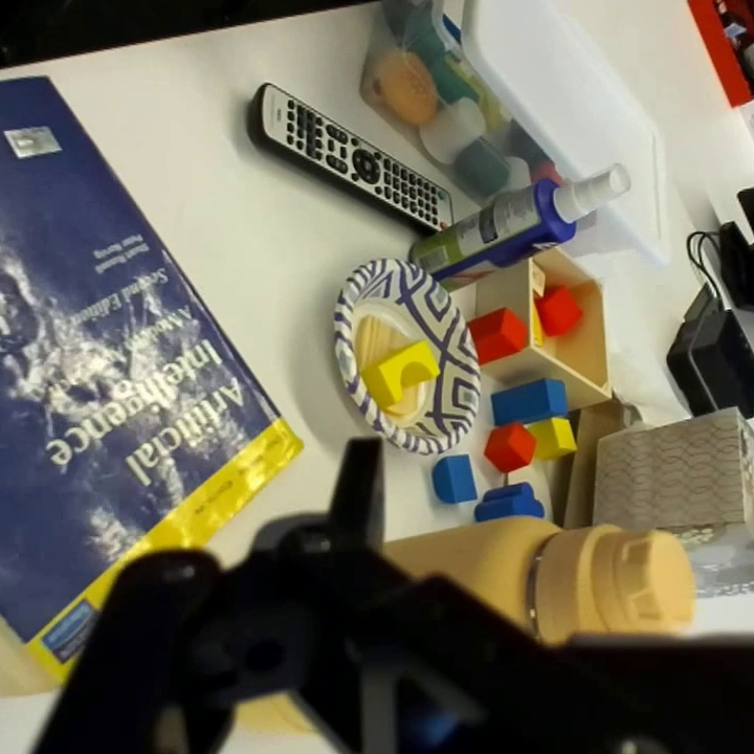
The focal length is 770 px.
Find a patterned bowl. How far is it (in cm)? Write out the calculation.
Position in the image: (452, 404)
Endpoints: (379, 259), (433, 455)
Size in pixels = √((433 − 379)² + (455 − 259)²) = 203 px
True size ≈ 15.3 cm
Distance from the camera = focal length × true size ÷ size in pixels = 770 × 15.3 ÷ 203 = 58.0 cm
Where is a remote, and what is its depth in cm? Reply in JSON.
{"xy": [359, 162], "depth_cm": 61.6}
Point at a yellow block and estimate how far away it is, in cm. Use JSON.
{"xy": [400, 374], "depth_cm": 56.5}
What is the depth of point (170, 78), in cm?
51.9
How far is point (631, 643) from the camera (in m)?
0.097
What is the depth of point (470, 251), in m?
0.622
